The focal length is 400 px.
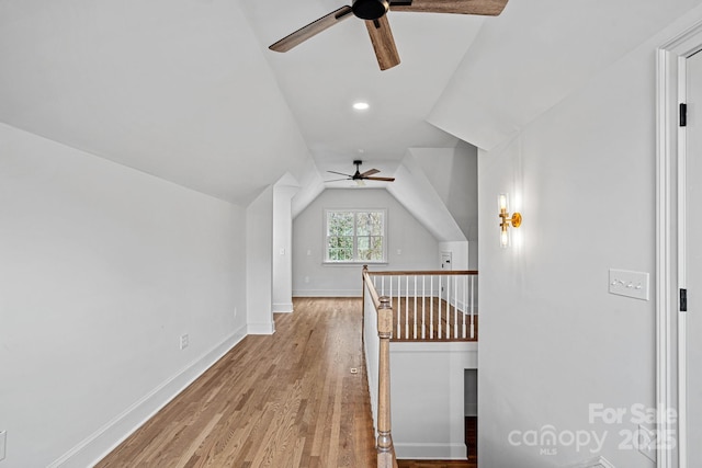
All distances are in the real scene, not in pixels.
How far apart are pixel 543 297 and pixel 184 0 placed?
2.76 metres

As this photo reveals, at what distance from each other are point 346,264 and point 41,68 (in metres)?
8.31

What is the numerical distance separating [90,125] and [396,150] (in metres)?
4.25

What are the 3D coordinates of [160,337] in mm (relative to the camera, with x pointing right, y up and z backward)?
(-1661, -900, -3453)

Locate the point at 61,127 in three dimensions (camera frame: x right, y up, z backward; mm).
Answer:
(-1554, 572, -2127)

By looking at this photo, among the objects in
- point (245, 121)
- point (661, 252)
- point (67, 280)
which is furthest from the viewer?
point (245, 121)

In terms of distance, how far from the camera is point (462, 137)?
13.5 feet

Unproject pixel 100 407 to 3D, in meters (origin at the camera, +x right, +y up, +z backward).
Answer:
(-1.65, -1.14, -2.60)

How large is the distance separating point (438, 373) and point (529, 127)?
2.87 metres

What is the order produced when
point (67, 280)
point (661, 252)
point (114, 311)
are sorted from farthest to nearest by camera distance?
point (114, 311), point (67, 280), point (661, 252)

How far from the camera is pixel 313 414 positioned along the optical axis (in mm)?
3289

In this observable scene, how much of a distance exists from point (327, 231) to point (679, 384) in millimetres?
8517

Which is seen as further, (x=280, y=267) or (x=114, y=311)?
(x=280, y=267)

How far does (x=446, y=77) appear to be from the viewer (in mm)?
3229

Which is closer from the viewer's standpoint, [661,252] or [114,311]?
[661,252]

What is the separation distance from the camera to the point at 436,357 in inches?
179

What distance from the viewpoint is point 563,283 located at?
2484 millimetres

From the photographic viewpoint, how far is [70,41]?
1700 mm

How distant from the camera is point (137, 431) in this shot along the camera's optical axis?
117 inches

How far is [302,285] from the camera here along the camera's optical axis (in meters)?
9.87

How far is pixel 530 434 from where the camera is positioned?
113 inches

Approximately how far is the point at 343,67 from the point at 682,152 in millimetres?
2249
